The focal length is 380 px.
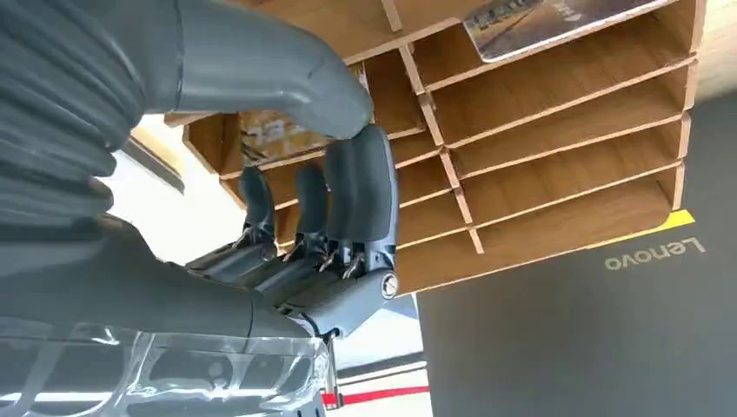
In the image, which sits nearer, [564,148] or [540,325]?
[564,148]

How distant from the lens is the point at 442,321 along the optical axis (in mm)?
295

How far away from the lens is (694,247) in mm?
252

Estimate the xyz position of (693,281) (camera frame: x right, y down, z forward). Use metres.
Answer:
(0.210, 0.046, 0.241)

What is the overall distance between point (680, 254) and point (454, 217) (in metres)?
0.18

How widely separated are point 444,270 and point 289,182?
0.10 metres

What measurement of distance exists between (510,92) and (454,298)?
185 mm

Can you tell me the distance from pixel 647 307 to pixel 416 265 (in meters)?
0.16

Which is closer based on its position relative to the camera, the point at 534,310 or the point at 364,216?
the point at 364,216

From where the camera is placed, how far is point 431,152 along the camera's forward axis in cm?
16.4

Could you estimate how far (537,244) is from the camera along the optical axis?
0.20 meters

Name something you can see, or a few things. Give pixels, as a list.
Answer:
- card (548,21)

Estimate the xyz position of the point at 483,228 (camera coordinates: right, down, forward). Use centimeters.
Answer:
(6.5, 0.9, 21.3)

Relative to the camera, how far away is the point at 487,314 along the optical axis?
283 mm

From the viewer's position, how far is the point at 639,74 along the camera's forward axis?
146 millimetres

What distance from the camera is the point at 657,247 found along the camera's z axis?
10.30 inches

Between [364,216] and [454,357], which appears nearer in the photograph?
[364,216]

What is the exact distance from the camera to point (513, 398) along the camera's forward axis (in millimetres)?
245
